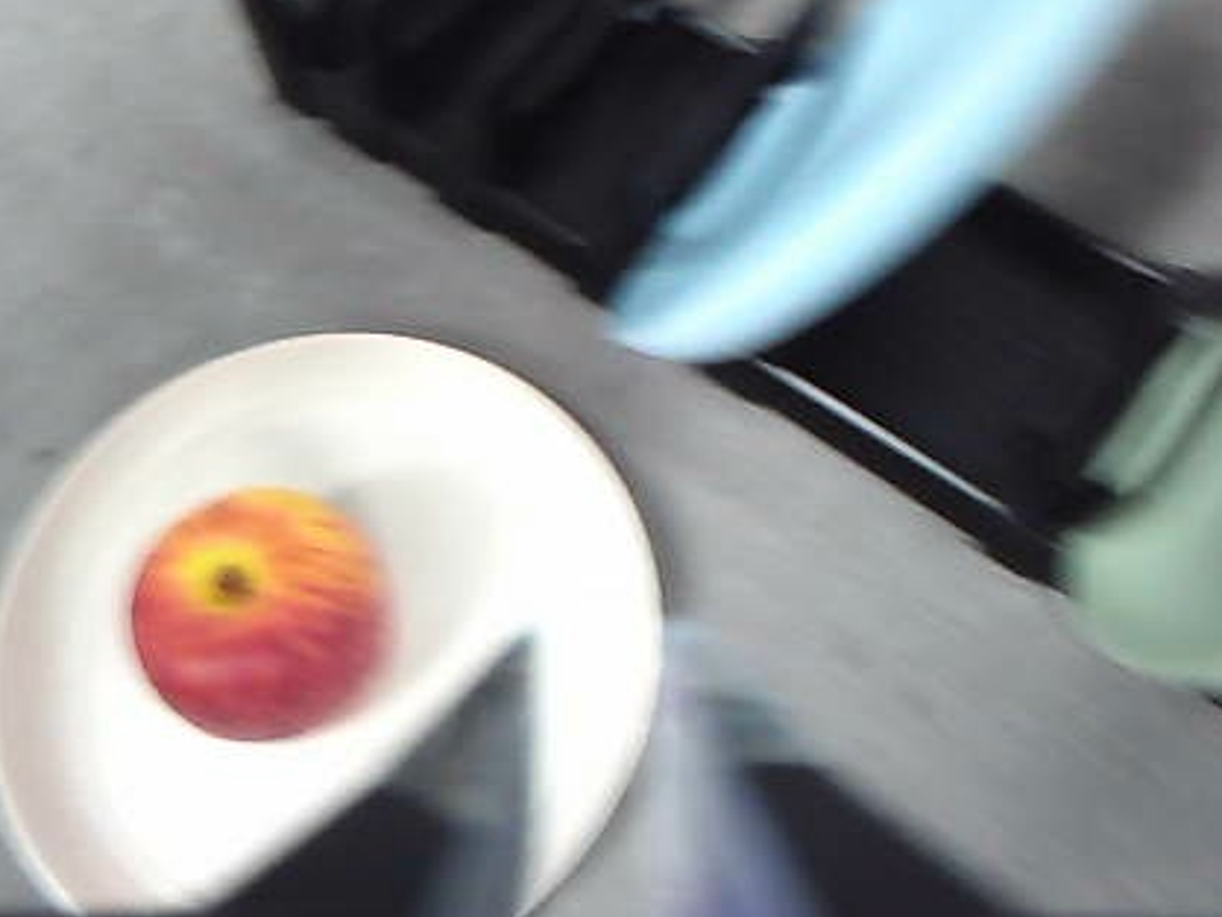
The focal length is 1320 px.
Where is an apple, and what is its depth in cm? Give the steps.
Position in the image: (259, 602)
Endpoints: (140, 663), (380, 567)
Size in pixels = √((380 − 140)² + (663 − 567)²) = 258 px
Physical size ≈ 6.8 cm
Distance from the camera = focal length × physical size ÷ size in pixels = 1320 × 6.8 ÷ 258 = 34.8 cm
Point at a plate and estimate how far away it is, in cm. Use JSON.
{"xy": [499, 514], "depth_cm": 42.9}
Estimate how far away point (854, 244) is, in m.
0.299
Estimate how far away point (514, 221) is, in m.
0.461
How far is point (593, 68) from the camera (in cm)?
48.5
